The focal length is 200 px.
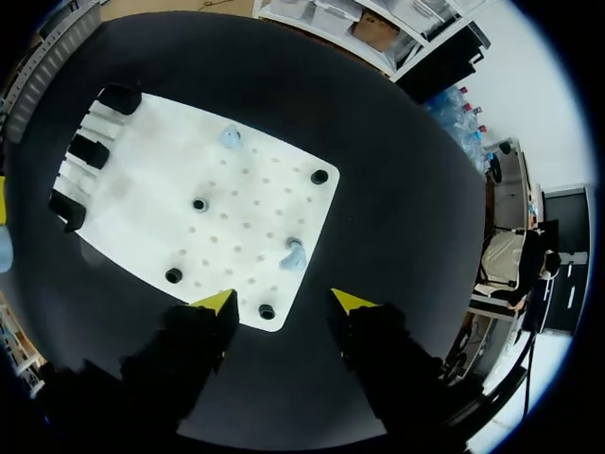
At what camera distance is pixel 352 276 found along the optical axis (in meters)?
0.180

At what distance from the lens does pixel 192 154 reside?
0.477 ft

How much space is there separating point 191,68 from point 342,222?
23.0cm

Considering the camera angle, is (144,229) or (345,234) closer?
(144,229)

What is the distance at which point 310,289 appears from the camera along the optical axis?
0.169 meters

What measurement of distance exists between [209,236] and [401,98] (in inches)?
11.70

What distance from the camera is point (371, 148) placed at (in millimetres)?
192

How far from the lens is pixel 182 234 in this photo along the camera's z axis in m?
0.141

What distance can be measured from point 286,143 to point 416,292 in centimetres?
22.7

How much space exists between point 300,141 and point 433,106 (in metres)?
1.690

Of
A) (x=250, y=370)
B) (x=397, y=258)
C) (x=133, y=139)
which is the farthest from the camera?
(x=397, y=258)

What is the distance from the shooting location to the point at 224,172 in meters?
0.151

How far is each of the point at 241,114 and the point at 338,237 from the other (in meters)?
0.144

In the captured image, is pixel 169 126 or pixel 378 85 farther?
pixel 378 85

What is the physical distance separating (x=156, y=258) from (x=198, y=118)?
0.125 metres

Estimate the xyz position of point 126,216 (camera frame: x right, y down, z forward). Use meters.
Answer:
(-0.140, -0.004, 0.129)

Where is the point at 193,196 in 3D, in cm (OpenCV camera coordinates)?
(-7.7, -1.9, 14.5)

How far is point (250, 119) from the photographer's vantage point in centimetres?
16.3

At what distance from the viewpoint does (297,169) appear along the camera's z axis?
6.51 inches

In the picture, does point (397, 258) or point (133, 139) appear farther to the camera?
point (397, 258)

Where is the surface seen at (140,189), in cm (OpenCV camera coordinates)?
(-12.7, -2.6, 13.3)

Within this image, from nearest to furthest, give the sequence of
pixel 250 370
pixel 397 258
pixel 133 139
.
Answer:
pixel 133 139, pixel 250 370, pixel 397 258

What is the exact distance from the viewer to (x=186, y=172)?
5.66 inches
